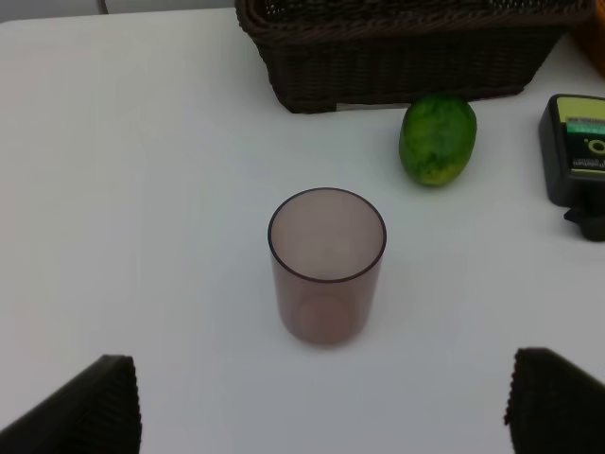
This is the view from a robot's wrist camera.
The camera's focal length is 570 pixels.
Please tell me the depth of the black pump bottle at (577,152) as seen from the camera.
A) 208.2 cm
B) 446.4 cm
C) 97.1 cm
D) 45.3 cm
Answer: D)
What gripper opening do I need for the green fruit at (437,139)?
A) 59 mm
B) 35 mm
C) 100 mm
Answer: A)
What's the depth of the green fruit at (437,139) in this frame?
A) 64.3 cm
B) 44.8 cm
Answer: B)
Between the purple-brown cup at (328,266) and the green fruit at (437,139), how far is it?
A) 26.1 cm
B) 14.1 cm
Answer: B)
